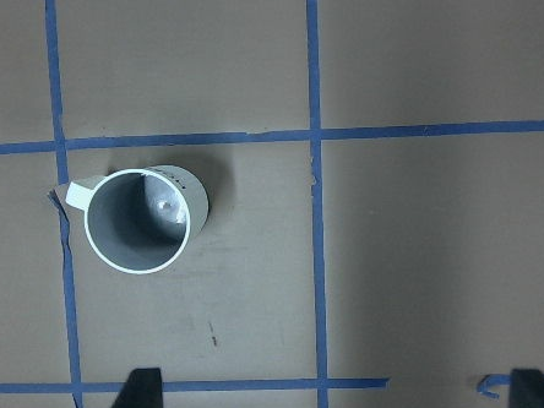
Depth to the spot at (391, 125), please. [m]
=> 0.516 m
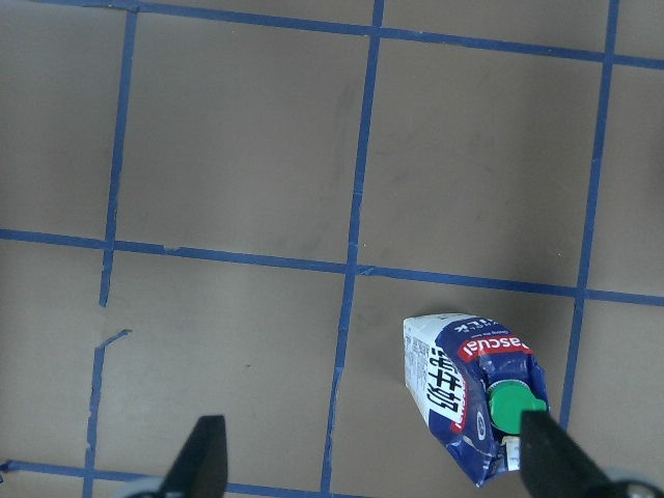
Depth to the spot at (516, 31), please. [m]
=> 0.487 m
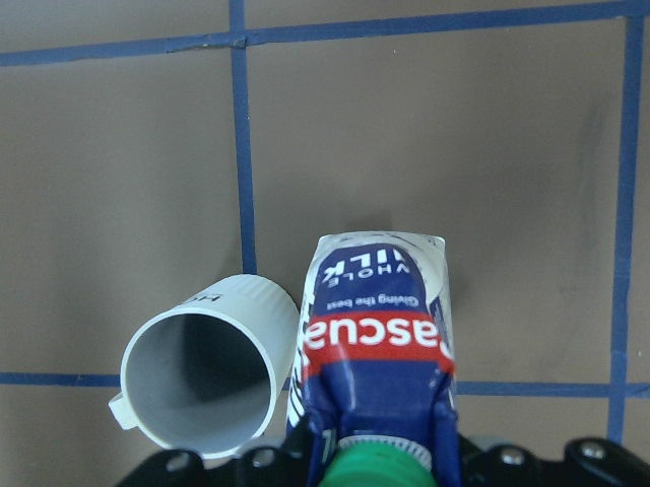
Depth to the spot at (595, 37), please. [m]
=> 0.285 m
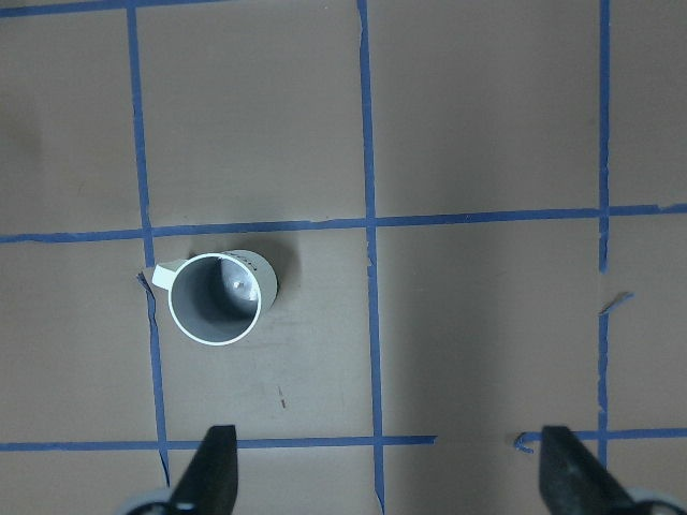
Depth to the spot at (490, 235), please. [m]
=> 0.520 m
